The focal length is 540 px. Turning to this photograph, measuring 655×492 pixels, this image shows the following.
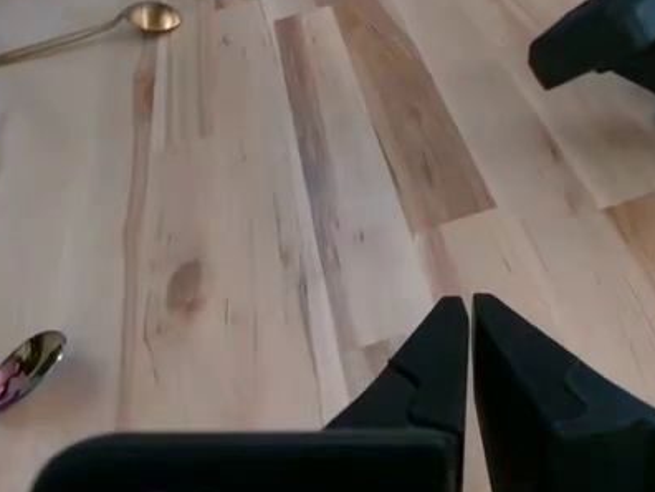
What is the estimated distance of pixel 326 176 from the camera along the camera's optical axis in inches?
11.54

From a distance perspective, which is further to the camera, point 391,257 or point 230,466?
point 391,257

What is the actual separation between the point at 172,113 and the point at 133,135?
0.03m

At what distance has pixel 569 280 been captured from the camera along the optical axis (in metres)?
0.22

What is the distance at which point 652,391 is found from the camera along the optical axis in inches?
7.20

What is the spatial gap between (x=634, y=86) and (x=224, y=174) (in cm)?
23.6

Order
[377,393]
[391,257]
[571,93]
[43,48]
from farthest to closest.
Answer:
[43,48] > [571,93] > [391,257] > [377,393]

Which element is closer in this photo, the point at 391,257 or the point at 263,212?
the point at 391,257

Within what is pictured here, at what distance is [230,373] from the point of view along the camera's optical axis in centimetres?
23.7

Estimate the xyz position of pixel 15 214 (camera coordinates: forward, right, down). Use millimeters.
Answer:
(336, -175, -18)

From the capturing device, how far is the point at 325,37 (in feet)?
1.24

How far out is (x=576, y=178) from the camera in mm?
249

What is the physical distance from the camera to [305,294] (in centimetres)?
25.1

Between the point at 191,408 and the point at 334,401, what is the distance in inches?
2.36

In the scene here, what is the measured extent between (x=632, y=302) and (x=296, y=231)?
0.16m

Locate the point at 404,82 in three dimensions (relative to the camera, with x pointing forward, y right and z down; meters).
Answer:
(0.325, 0.048, -0.101)

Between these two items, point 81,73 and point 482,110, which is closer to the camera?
point 482,110

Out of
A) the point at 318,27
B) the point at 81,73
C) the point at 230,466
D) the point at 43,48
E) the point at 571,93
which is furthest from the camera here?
the point at 43,48

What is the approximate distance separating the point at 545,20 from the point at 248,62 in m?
0.20

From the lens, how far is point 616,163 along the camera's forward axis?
0.25 m

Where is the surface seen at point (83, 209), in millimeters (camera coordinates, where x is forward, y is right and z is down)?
(325, -134, -21)

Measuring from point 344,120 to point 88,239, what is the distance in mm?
153

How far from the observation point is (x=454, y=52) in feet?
1.09
